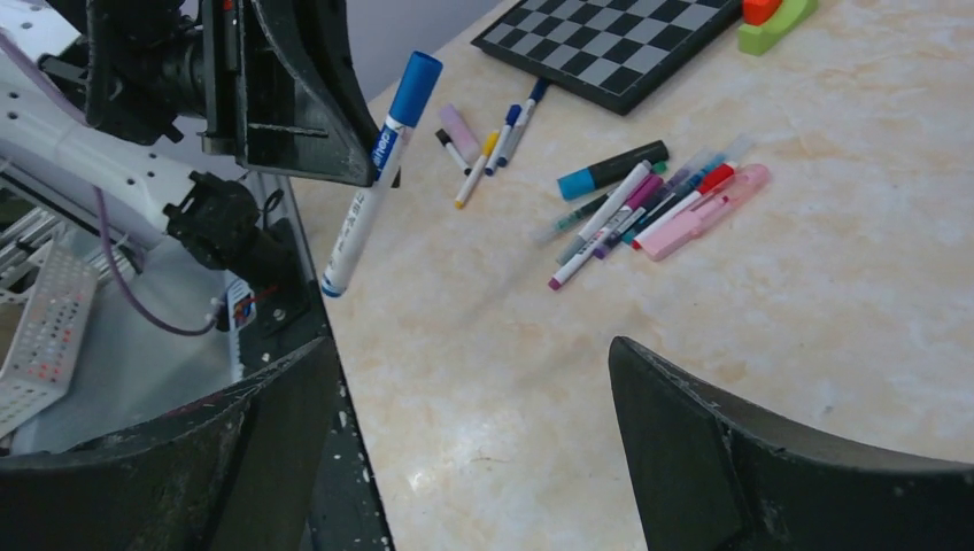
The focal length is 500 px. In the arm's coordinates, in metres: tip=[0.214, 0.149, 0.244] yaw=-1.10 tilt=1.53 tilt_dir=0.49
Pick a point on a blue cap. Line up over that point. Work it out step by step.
Blue cap: pixel (424, 69)
Going straight down, the gripper lands at: (631, 514)
Error right in the picture ≈ -0.016 m
Error up in the picture ≈ 0.135 m
Picture right, in the arm's axes = (cos(yaw), sin(yaw)) = (cos(-1.10), sin(-1.10)) = (0.454, -0.891)
Picture up, in the arm's axes = (-sin(yaw), cos(yaw)) = (0.891, 0.454)
Move = error right × picture right + error up × picture up = -0.016 × (0.454, -0.891) + 0.135 × (0.891, 0.454) = (0.113, 0.076) m
New position = tip + move = (0.214, 0.149) + (0.113, 0.076) = (0.327, 0.225) m
Distance to move = √(0.113² + 0.076²) = 0.136 m
Lined up already (within 0.02 m)? 0.136 ≥ 0.02, so no
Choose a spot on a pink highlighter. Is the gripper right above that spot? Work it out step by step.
Pink highlighter: pixel (698, 218)
Going straight down, the gripper lands at: (631, 514)
Error right in the picture ≈ 0.097 m
Error up in the picture ≈ 0.210 m
Picture right, in the arm's axes = (cos(yaw), sin(yaw)) = (cos(-1.10), sin(-1.10)) = (0.454, -0.891)
Picture up, in the arm's axes = (-sin(yaw), cos(yaw)) = (0.891, 0.454)
Move = error right × picture right + error up × picture up = 0.097 × (0.454, -0.891) + 0.210 × (0.891, 0.454) = (0.231, 0.009) m
New position = tip + move = (0.214, 0.149) + (0.231, 0.009) = (0.445, 0.158) m
Distance to move = √(0.231² + 0.009²) = 0.231 m
Lined up (within 0.02 m)? 0.231 ≥ 0.02, so no
